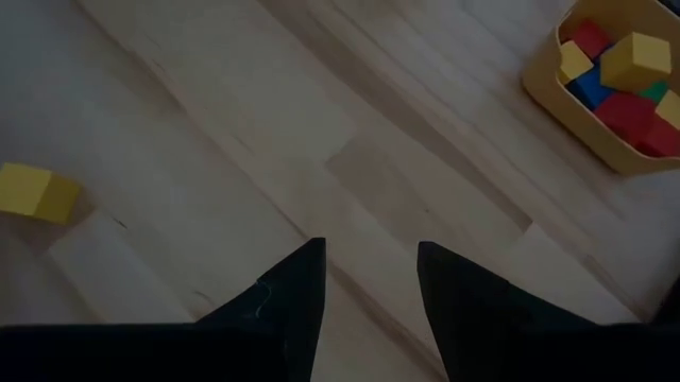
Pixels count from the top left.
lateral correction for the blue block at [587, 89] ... right
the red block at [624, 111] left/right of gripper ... right
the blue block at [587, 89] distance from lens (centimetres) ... 27.8
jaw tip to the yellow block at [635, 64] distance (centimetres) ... 27.7
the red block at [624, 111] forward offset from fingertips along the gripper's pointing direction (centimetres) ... 18.0
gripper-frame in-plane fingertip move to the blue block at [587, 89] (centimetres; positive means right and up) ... 18.6, 3.7
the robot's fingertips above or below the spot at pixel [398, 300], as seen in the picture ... above
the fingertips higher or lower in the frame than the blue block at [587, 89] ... lower
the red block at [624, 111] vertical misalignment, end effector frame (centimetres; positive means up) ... 2.1
